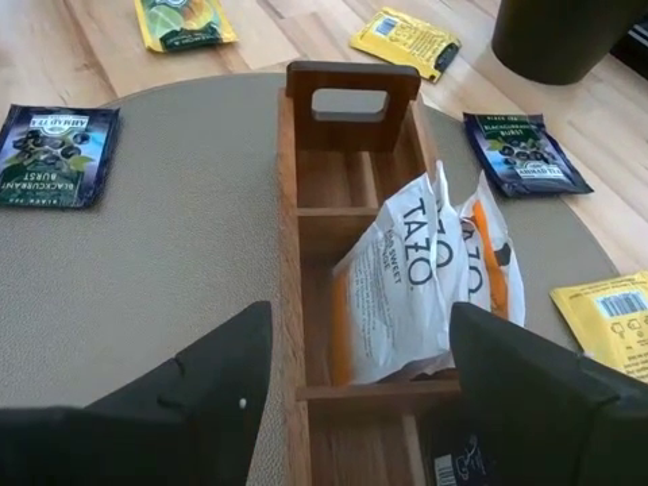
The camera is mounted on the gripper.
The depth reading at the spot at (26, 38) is 313 mm.
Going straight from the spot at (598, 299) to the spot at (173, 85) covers 293 mm.
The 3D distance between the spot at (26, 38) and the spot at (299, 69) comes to 230 mm.
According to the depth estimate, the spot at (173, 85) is 300 mm from the camera.
